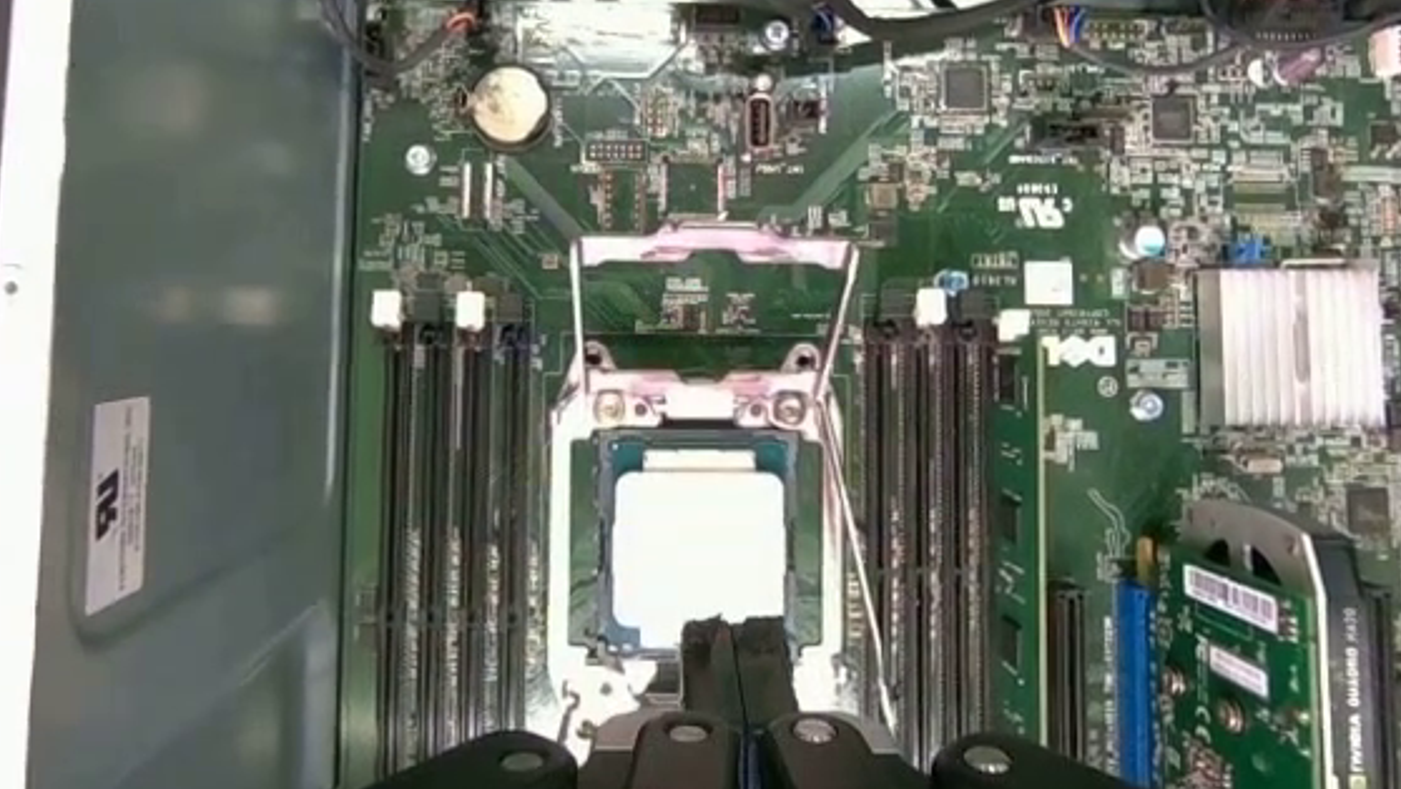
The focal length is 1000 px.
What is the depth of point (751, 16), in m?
0.270
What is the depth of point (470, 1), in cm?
25.0
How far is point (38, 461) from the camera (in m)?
0.111
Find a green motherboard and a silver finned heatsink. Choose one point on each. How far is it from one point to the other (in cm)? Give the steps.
Green motherboard: at (932, 267), depth ≈ 26.7 cm
Silver finned heatsink: at (1289, 337), depth ≈ 25.9 cm
Difference across the image ≈ 9.4 cm
Depth difference = 26.7 − 25.9 = 0.8 cm
Straight-line distance = √(difference across the image² + depth difference²) = √(9.4² + 0.8²) = 9.4 cm
